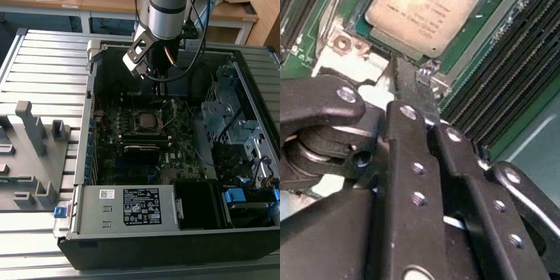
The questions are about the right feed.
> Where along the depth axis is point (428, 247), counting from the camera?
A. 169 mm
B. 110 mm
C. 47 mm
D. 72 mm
D.
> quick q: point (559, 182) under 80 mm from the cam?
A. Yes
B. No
B.
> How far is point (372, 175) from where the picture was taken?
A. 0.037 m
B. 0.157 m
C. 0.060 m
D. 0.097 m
D.
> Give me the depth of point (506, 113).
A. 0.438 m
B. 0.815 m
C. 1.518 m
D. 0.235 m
D.
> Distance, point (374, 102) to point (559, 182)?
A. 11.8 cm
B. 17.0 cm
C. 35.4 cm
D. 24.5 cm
A.
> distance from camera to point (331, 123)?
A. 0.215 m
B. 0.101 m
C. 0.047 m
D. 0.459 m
B.
